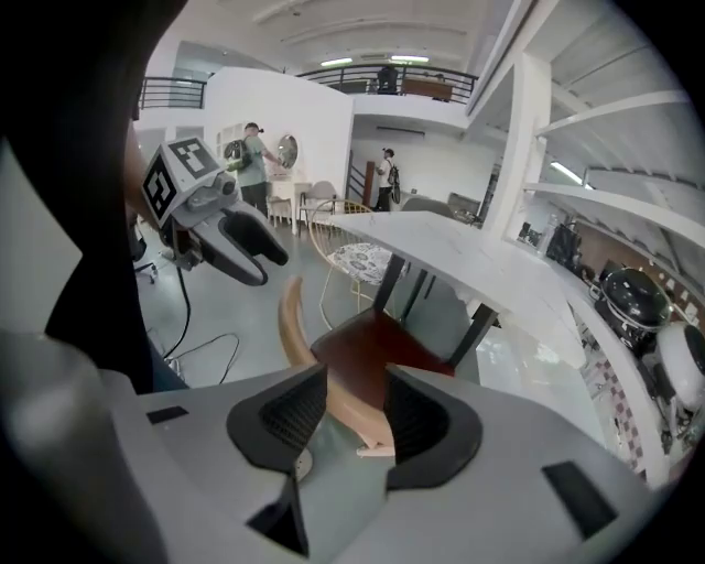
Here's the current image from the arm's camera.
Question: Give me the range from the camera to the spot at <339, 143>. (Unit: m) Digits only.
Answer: 1.910

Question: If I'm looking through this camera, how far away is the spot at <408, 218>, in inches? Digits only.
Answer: 24.6

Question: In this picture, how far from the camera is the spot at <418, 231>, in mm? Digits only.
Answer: 478

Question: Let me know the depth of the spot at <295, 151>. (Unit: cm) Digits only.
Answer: 205.2

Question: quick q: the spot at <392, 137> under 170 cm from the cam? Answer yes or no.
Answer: No

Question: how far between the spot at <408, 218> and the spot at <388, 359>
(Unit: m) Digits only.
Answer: 0.530

